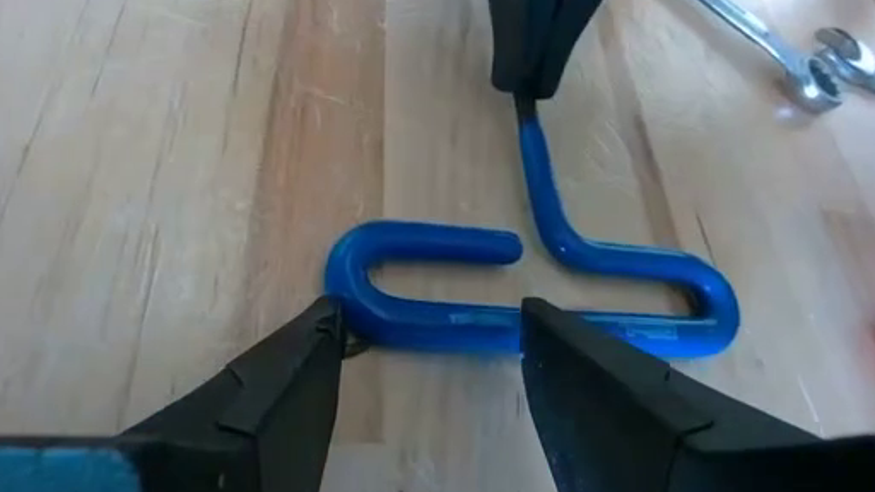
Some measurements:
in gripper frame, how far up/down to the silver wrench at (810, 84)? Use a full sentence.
In the gripper's frame, the vertical correction needed to align with the silver wrench at (810, 84) is 1.4 inches up.

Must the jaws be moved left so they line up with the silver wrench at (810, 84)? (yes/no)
No

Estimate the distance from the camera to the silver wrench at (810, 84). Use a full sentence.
From the viewpoint of this photo, the silver wrench at (810, 84) is 8.2 inches away.

